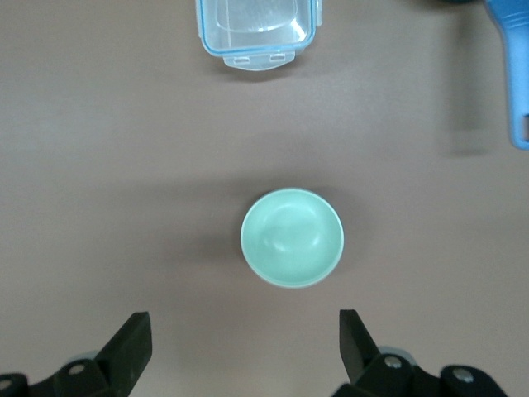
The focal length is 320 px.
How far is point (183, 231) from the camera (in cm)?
48.3
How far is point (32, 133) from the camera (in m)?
0.474
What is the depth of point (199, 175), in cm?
46.3
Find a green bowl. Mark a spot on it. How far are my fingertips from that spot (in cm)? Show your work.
Where the fingertips would meet: pixel (245, 316), depth ≈ 16.4 cm
Green bowl: pixel (293, 231), depth ≈ 45.9 cm
Forward = object depth - fingertip depth = 45.9 - 16.4 = 29.5 cm
Right of the fingertips ≈ 4.9 cm
Down from the fingertips ≈ -1.4 cm
Distance = sqrt(forward^2 + right^2 + down^2) = sqrt(29.5^2 + 4.9^2 + (-1.4)^2) = 29.9 cm
